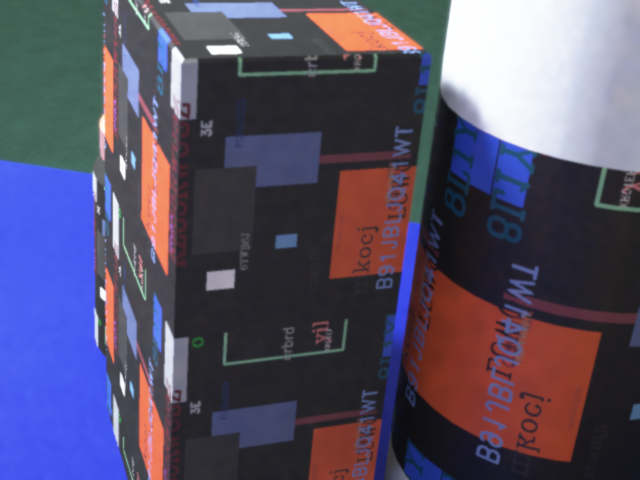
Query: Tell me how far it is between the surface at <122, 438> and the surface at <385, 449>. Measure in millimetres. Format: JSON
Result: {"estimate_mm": 96}
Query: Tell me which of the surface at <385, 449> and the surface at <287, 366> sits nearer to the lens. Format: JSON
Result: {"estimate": "surface at <287, 366>"}
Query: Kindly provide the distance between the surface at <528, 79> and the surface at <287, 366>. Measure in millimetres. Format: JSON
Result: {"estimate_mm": 100}
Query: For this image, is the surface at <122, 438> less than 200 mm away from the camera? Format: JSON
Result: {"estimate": false}
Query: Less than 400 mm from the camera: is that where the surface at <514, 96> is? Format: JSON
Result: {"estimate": true}
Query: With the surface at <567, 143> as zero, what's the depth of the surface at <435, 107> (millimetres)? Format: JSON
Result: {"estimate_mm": 2249}
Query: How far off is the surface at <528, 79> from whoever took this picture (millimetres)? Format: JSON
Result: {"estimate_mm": 251}
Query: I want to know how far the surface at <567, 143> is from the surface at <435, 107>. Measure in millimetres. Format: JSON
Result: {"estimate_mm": 2276}
